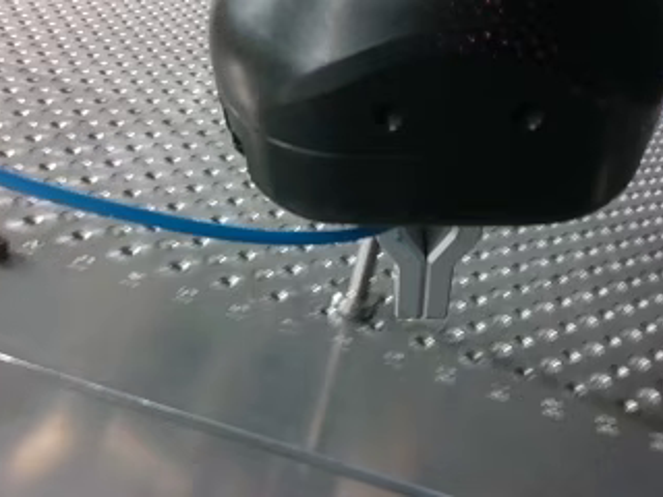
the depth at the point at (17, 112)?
33.1 cm.
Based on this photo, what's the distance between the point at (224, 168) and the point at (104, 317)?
12.7 cm.
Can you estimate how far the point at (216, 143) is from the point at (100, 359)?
17.3 cm.
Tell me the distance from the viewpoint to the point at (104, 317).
21.8 cm.
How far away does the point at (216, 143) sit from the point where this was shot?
34.9 cm.
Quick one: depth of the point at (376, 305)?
25.4 cm.
